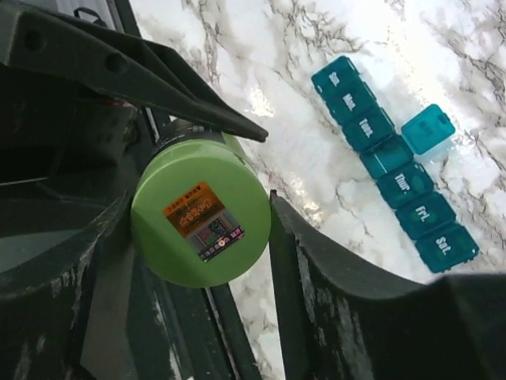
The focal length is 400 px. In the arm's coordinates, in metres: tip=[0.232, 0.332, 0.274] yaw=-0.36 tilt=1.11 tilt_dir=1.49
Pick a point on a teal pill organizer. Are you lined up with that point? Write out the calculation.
Teal pill organizer: at (404, 181)
Where the gripper would land if lowered straight down: (349, 210)
Error right in the image ≈ 0.051 m
Error up in the image ≈ 0.023 m
Image right, in the arm's axes = (cos(yaw), sin(yaw)) = (cos(-0.36), sin(-0.36)) = (0.936, -0.352)
Image up, in the arm's axes = (-sin(yaw), cos(yaw)) = (0.352, 0.936)
Move = error right × image right + error up × image up = 0.051 × (0.936, -0.352) + 0.023 × (0.352, 0.936) = (0.056, 0.004) m
Target = tip + move = (0.232, 0.332) + (0.056, 0.004) = (0.288, 0.336) m
Distance to move = √(0.056² + 0.004²) = 0.056 m
Lined up (within 0.02 m)? 0.056 ≥ 0.02, so no
